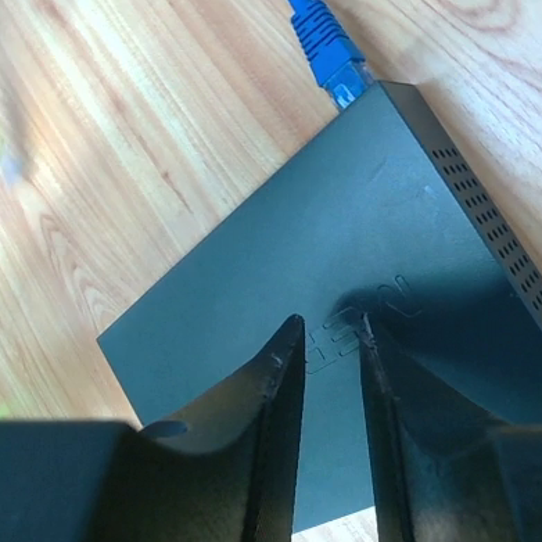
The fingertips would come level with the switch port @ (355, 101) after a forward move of 3.7 cm.
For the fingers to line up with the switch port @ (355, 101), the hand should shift 0.6 cm right.
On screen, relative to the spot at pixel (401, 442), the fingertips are higher.
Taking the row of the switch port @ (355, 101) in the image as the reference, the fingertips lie below it.
